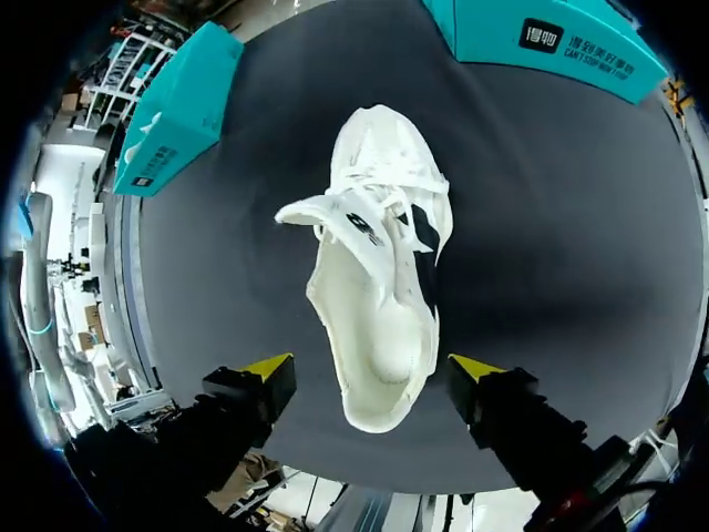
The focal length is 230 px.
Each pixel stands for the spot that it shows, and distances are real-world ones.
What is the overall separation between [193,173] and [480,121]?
49.2cm

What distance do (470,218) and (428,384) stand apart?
189 millimetres

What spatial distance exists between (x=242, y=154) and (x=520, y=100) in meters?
0.40

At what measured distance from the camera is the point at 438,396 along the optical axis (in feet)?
0.79

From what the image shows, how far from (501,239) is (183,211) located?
21.19 inches

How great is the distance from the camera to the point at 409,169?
6.50 inches

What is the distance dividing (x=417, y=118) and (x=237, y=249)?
297mm

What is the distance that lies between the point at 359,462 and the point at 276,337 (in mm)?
247

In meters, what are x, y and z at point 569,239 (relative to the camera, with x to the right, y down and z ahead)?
(0.216, -0.036, 0.185)

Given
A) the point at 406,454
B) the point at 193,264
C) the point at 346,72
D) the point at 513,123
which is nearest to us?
the point at 513,123

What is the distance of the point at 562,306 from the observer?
0.19m

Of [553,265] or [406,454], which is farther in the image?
[406,454]

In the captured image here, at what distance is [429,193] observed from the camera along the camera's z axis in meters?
0.17

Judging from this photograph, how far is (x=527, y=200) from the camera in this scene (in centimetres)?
19.5

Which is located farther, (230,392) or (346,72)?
(346,72)

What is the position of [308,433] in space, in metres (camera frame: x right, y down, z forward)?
(-0.104, 0.265, 0.307)

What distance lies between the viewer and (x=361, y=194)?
0.15 m

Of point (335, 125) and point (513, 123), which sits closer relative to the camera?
point (513, 123)

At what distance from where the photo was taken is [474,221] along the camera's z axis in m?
0.21

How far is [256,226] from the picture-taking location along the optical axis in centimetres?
28.8

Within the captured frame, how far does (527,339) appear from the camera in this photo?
0.682ft

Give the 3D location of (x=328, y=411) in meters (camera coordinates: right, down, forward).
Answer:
(-0.062, 0.199, 0.288)

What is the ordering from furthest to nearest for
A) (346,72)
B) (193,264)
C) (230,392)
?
(193,264) → (346,72) → (230,392)
